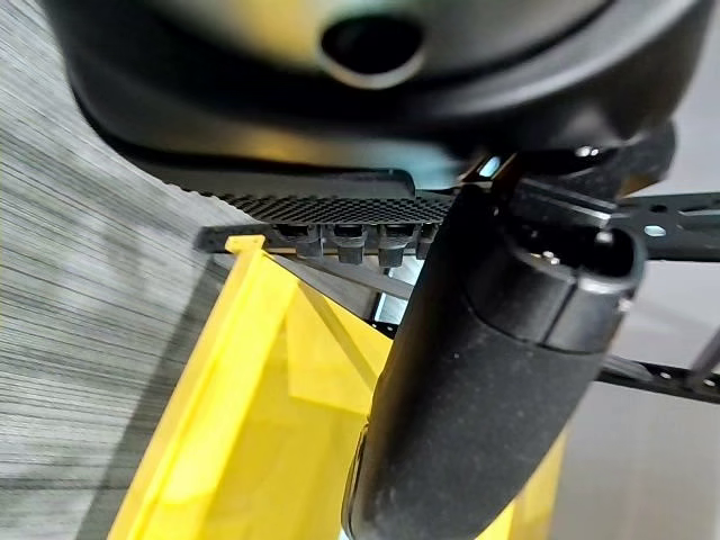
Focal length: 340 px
### Is it more than 9.2 inches from the camera to point (307, 345)? True or false?
true

### I'd like to know which is nearer the camera: point (411, 362) or point (143, 497).
point (411, 362)

### In this picture, how far from the camera is point (190, 502) (inches)? Leave out the unit.
17.5

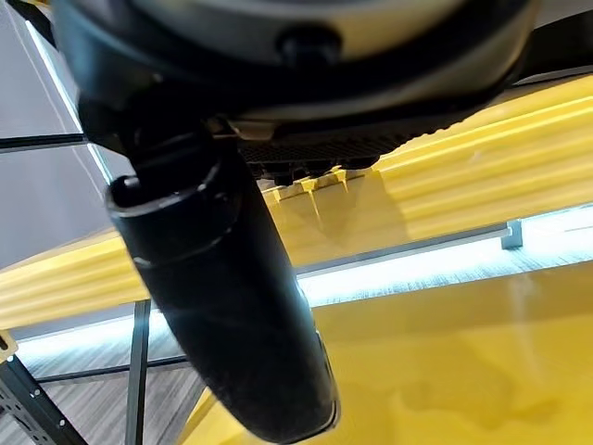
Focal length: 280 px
### Is it more than 3 inches from the camera to point (287, 186)? True or false?
true

### I'd like to know which is nearer the camera: point (323, 115) or point (369, 184).
point (323, 115)

### In this picture, how far from the camera is point (373, 397) (inches)? Leave out the unit.
16.1

